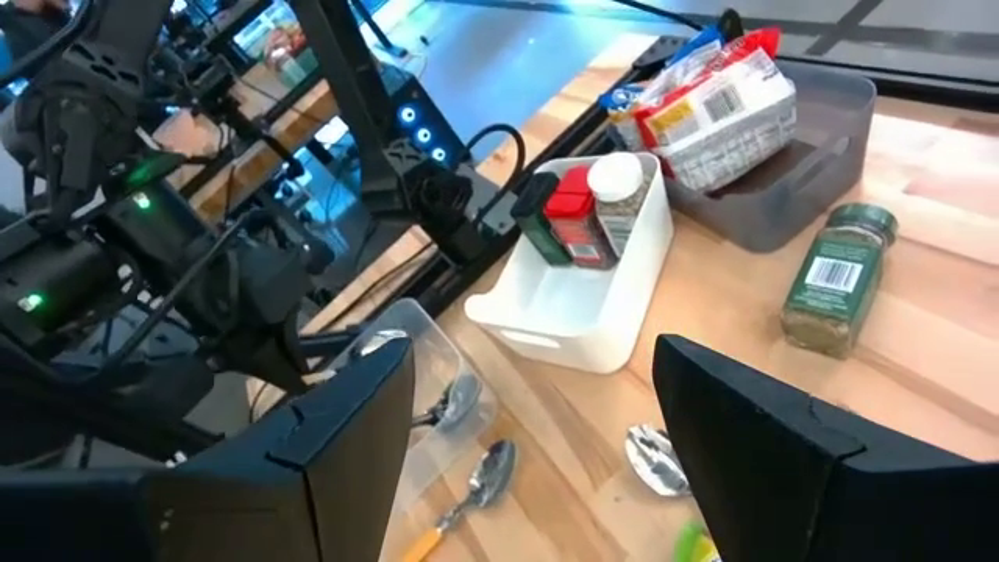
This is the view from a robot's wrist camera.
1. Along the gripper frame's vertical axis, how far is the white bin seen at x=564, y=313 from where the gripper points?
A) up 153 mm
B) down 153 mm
B
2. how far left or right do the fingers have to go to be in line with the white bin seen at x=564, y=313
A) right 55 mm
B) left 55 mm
A
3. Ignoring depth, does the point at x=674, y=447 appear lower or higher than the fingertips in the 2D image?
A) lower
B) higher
A
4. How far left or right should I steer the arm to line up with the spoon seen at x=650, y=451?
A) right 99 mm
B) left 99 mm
A
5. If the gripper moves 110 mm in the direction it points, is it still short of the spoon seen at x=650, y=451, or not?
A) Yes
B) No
A
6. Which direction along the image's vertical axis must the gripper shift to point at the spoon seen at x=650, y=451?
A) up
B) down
B
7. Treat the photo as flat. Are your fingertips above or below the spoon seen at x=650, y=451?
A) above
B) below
A
